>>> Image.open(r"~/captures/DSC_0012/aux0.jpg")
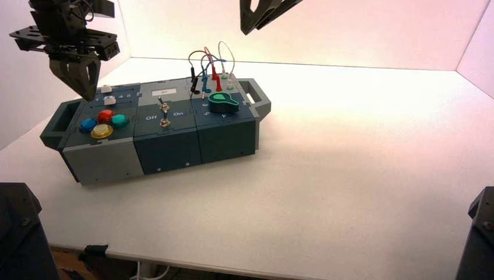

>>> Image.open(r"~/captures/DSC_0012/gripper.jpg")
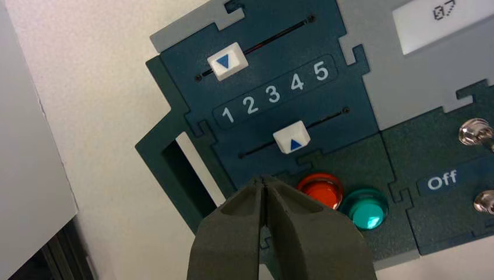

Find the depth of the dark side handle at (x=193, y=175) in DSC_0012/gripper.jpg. 195 millimeters
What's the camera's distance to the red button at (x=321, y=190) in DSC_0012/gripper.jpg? 162 millimeters
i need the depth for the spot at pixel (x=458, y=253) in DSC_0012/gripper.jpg 290 millimeters
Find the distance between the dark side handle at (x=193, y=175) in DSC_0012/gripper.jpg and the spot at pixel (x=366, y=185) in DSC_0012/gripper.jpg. 124 millimeters
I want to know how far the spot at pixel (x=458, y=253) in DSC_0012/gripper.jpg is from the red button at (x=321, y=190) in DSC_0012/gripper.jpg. 255 millimeters
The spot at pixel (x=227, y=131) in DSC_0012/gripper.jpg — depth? 160 millimeters
